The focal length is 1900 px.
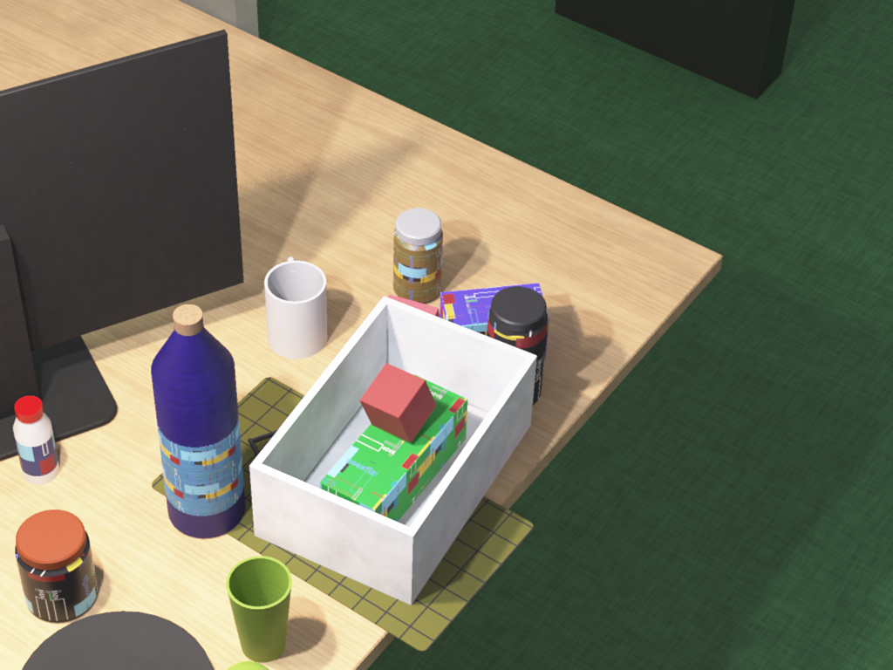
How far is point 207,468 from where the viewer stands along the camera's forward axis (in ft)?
6.713

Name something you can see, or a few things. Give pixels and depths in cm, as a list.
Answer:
- jar (56, 565): 198.0 cm
- mug (296, 309): 227.0 cm

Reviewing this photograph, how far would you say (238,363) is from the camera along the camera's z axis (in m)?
2.323

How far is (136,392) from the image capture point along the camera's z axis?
2285 mm

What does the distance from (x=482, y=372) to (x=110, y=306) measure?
44.5 cm

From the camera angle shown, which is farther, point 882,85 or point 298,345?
point 882,85

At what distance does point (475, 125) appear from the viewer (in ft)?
12.589

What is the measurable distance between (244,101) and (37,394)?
2.061ft

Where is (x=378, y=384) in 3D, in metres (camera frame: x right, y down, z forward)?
(-0.076, 0.055, 2.121)

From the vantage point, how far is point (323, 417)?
7.130ft

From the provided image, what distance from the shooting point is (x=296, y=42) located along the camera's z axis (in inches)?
158.00

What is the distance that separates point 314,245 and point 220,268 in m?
0.223

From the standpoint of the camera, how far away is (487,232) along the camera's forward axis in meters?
2.502

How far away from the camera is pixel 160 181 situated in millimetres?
2143

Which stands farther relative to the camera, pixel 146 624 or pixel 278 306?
pixel 278 306

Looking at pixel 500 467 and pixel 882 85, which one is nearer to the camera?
pixel 500 467

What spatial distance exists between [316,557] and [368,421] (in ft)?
0.708

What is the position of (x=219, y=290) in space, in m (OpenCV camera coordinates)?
(-0.275, -0.054, 2.303)
